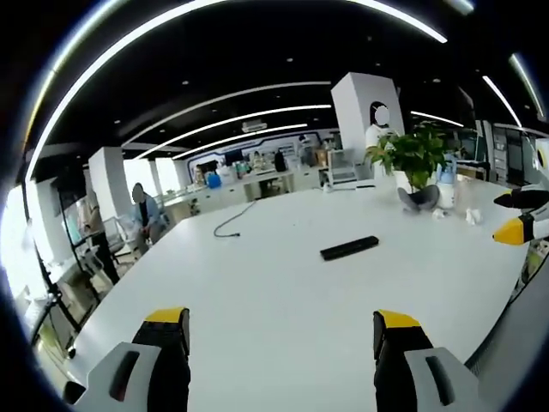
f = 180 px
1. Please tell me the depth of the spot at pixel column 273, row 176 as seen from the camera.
2.98 metres
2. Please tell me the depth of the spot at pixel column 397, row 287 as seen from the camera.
0.26 metres
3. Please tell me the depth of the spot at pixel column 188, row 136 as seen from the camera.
4.37 metres
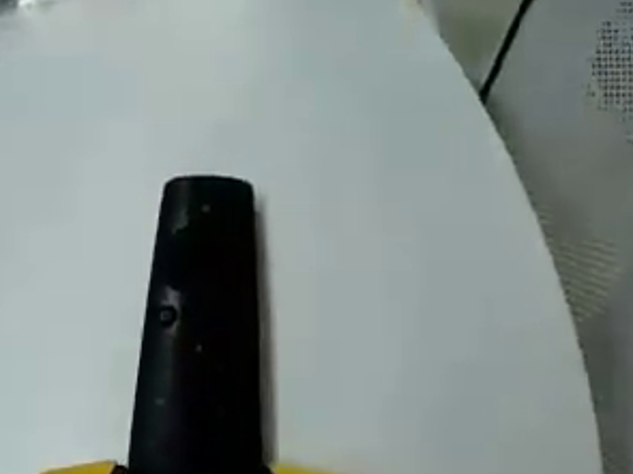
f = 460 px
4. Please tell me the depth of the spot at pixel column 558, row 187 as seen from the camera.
0.22 metres
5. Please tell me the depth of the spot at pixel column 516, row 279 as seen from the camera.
0.18 metres
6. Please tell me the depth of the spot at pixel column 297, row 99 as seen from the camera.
0.24 metres
